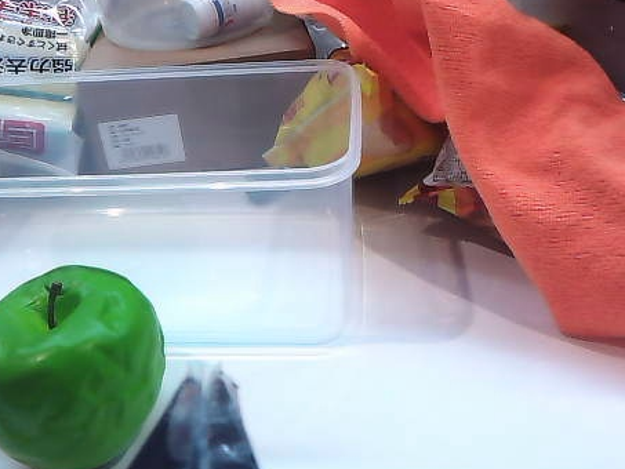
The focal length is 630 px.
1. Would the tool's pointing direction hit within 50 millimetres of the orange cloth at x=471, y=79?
Nope.
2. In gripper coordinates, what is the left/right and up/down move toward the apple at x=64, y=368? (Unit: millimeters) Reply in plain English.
The alignment correction needed for the apple at x=64, y=368 in gripper coordinates is 63 millimetres left and 86 millimetres down.
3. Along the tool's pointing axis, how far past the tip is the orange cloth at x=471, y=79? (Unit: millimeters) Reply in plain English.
The remaining forward travel before the fingers are even with the orange cloth at x=471, y=79 is 212 millimetres.
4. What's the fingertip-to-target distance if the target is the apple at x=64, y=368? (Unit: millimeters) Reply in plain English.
Straight-line range from the fingertips to the apple at x=64, y=368: 144 millimetres.
